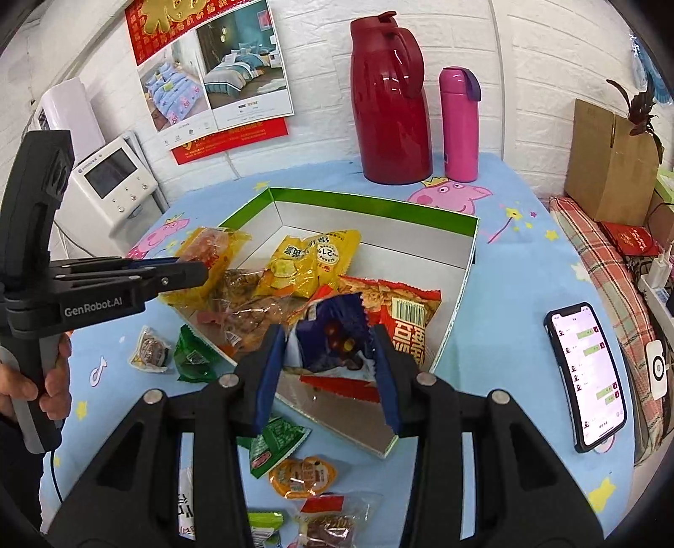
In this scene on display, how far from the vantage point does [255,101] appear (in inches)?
18.40

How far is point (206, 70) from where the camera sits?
1.360 ft

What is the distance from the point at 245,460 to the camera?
161mm

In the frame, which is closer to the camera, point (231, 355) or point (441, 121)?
point (231, 355)

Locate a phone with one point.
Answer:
(589, 375)

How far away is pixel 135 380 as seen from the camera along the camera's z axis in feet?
0.776

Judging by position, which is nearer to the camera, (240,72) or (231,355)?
(231,355)

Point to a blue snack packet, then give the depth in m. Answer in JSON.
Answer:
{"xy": [332, 337], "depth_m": 0.105}

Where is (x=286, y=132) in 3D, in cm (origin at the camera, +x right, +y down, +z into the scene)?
(-8.6, -29.3, 51.6)

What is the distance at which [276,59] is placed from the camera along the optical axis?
39.0 centimetres

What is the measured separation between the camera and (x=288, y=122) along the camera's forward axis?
51.2 centimetres

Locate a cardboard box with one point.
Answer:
[606,160]

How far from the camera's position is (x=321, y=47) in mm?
381

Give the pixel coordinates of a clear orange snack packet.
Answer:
(210, 244)

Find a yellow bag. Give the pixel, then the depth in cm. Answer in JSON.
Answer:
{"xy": [311, 261], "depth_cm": 24.9}

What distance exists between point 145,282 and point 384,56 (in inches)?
16.60

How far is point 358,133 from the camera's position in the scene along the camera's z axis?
16.65 inches

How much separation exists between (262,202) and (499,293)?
0.319 m

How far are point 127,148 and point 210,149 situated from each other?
1.042 ft

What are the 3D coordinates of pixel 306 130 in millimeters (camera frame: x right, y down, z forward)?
(-42, -299, 521)

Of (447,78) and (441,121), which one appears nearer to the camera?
(447,78)

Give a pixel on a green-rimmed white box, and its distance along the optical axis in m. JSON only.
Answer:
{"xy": [370, 202], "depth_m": 0.273}

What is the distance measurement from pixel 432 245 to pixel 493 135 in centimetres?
40.4
